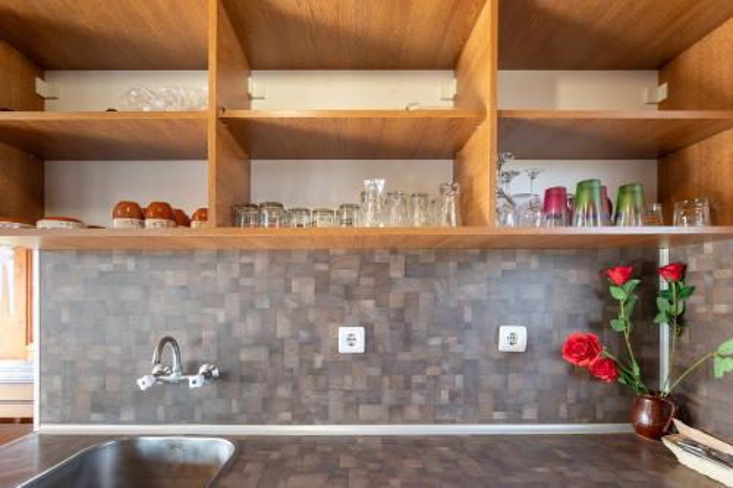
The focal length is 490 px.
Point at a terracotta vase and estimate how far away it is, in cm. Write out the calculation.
Location: (653, 415)
Endpoints: (642, 435), (661, 397)
Apparent size = √((661 - 642)² + (435 - 397)²) = 42 px
Physical size ≈ 12.1 cm
Depth = focal length · physical size / apparent size = 490 · 12.1 / 42 = 141.2 cm
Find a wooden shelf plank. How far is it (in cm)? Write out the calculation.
Location: (354, 134)
Endpoints: (233, 134), (471, 134)
Apparent size = 471 - 233 = 238 px
Physical size ≈ 63.8 cm
Depth = focal length · physical size / apparent size = 490 · 63.8 / 238 = 131.4 cm
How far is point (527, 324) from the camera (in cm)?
151.8
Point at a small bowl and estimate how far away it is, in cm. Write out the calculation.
Location: (59, 223)
Endpoints: (35, 223), (85, 226)
Apparent size = √((85 - 35)² + (226 - 223)²) = 50 px
Physical size ≈ 13.0 cm
Depth = focal length · physical size / apparent size = 490 · 13.0 / 50 = 127.4 cm
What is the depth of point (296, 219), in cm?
134.9
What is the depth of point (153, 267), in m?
1.517
